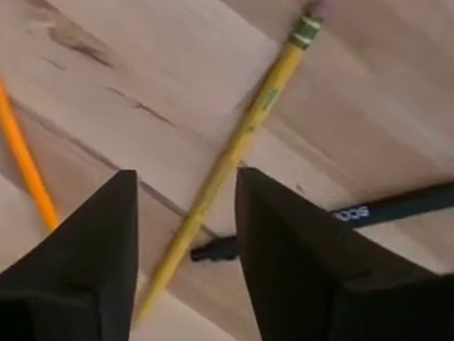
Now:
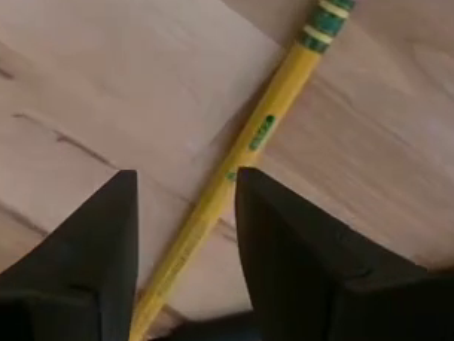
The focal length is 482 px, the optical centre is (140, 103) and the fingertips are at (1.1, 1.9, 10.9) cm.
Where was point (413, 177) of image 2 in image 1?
[367, 131]
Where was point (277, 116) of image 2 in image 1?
[279, 89]
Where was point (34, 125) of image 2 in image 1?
[121, 97]
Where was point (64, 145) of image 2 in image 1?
[140, 110]
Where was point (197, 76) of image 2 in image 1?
[227, 64]
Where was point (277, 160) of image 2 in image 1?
[278, 118]
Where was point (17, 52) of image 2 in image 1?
[113, 50]
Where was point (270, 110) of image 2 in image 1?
[274, 86]
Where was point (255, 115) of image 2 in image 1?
[265, 89]
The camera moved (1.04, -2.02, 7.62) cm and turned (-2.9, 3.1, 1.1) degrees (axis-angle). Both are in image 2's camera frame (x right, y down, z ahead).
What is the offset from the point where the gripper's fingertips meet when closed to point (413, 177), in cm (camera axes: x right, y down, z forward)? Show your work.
Same point in image 1: (367, 131)
Lens distortion: small
With the camera's turn undone = (367, 131) rotated by (2.9, -3.1, -1.1) degrees = (336, 102)
Parallax in x = 336 - 413 = -77 px
Pixels from centre = 336 - 140 = 196 px
Depth = (focal length * move right - pixels from centre * move ahead) / parallax = (482 * 1.04 - 196 * 7.62) / (-77) = (501.28 - 1493.52) / (-77) = -992.24 / (-77) = 12.9 cm
Right of the camera = (x - centre x) * depth / focal length = (413 - 140) * 12.9 / 482 = 7.3 cm
Down from the camera = (y - centre y) * depth / focal length = (177 - 103) * 12.9 / 482 = 2.0 cm
From the fingertips = (right, down, depth) - fingertips = (7.3, 2.0, 12.9) - (1.1, 1.9, 10.9) = (6.2, 0.1, 2.0) cm
Between the fingers? no
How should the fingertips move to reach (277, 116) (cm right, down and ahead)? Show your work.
Same point in image 1: (279, 89)
Lens distortion: small
With the camera's turn undone = (279, 89) rotated by (2.9, -3.1, -1.1) degrees = (251, 62)
Parallax in y = 62 - 116 = -54 px
Pixels from centre = 62 - 103 = -41 px
Depth = (focal length * move down - pixels from centre * move ahead) / parallax = (482 * (-2.02) - (-41) * 7.62) / (-54) = (-973.64 - (-312.42)) / (-54) = -661.22 / (-54) = 12.2 cm
Right of the camera = (x - centre x) * depth / focal length = (277 - 140) * 12.2 / 482 = 3.5 cm
Down from the camera = (y - centre y) * depth / focal length = (116 - 103) * 12.2 / 482 = 0.3 cm
From the fingertips = (right, down, depth) - fingertips = (3.5, 0.3, 12.2) - (1.1, 1.9, 10.9) = (2.4, -1.6, 1.3) cm
Between the fingers? no
